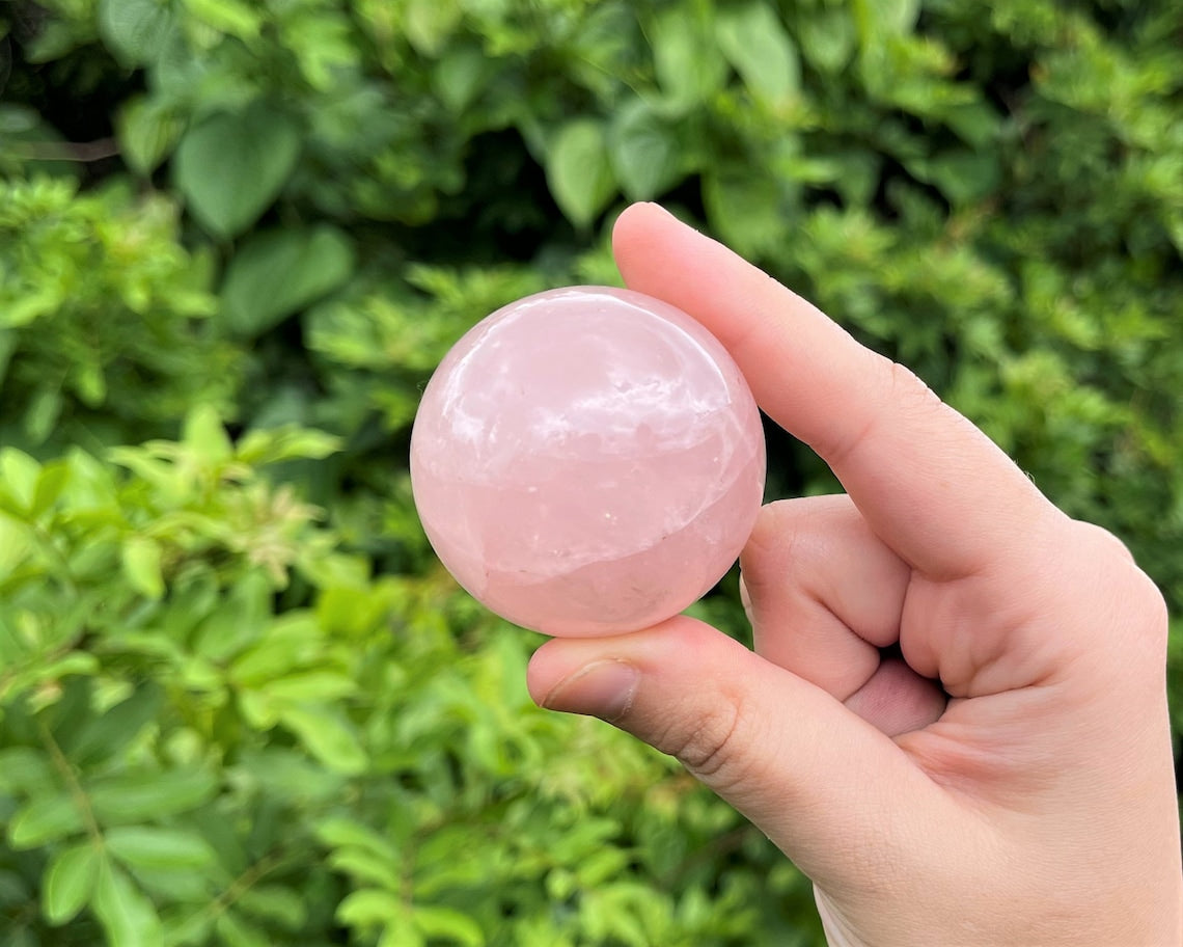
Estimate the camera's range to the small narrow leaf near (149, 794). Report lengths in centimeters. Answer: 33.6 centimeters from the camera.
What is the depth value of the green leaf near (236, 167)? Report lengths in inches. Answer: The green leaf near (236, 167) sits about 22.7 inches away.
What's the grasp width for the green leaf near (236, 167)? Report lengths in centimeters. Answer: 5.7 centimeters or so.
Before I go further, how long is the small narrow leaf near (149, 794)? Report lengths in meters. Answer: Around 0.032 meters, longest side.
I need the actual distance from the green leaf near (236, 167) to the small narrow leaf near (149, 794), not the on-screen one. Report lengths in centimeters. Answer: Around 32.2 centimeters.
